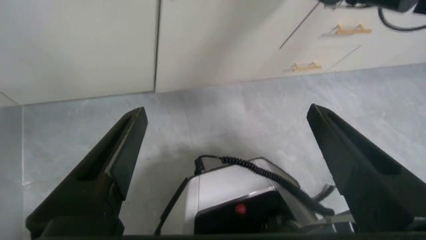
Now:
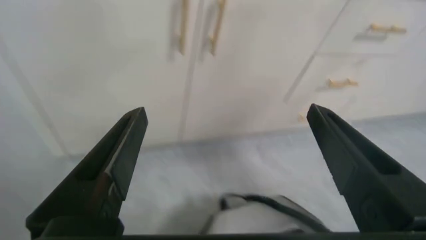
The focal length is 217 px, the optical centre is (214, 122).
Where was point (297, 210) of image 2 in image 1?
[276, 172]
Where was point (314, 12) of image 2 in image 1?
out of view
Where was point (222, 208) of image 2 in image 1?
[197, 170]
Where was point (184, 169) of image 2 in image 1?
[160, 117]
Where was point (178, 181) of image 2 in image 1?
[152, 131]
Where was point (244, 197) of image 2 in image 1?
[221, 158]
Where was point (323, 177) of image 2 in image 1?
[306, 128]
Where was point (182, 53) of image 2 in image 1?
out of view
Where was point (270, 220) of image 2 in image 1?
[246, 183]
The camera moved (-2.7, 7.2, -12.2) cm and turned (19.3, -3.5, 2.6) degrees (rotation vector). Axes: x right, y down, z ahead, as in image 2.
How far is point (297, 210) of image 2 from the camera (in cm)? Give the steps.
Match in image 1: (276, 172)
Lens distortion: small
With the camera's turn undone = (276, 172) rotated by (-19.3, 3.5, -2.6) degrees = (306, 257)
Disparity in y = 257 - 210 = 47 px
Pixels from centre = 257 - 122 = 135 px
Depth = (focal length · move down - pixels from centre · move ahead) / disparity = (217 · 7.2 - 135 · (-12.2)) / 47 = (1562.4 - (-1647)) / 47 = 3209.4 / 47 = 68.3 cm
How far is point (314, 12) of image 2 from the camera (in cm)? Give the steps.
Match in image 1: out of view, so can't triangulate
Estimated depth ≈ 60.8 cm
